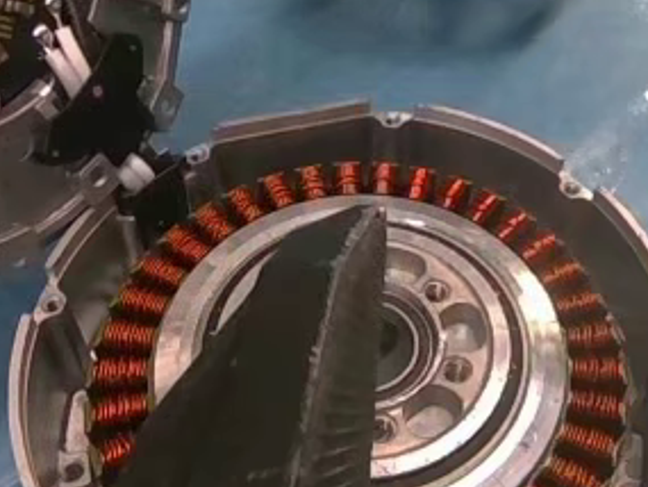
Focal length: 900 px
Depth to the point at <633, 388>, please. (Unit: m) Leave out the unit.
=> 0.130
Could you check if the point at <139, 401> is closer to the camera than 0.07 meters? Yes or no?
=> no
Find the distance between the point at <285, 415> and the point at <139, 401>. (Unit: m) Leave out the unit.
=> 0.066
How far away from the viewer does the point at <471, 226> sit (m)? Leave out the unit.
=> 0.146
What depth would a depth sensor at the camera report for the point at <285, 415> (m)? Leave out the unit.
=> 0.069
